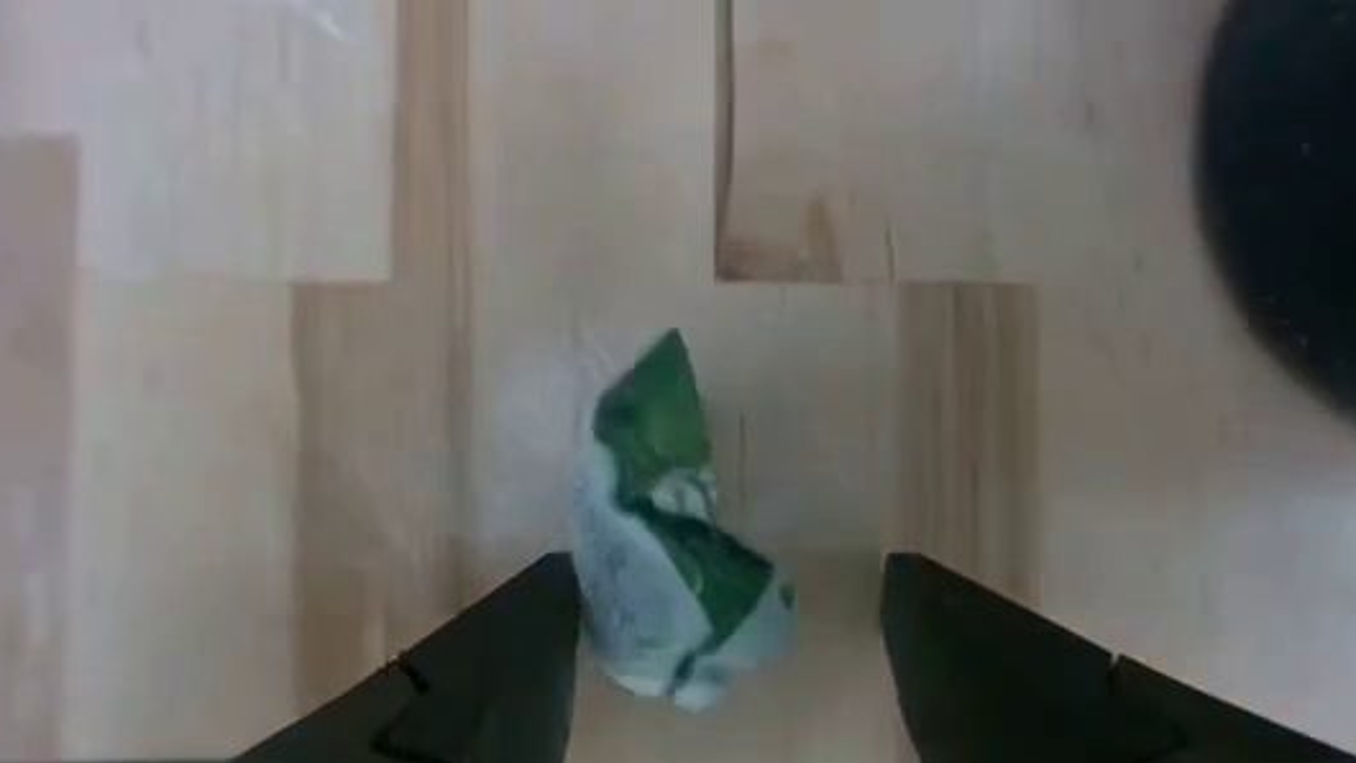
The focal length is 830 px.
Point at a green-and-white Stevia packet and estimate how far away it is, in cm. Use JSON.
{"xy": [689, 600], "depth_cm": 9.6}
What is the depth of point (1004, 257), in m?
0.111
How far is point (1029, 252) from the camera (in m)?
0.111
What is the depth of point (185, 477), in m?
0.112
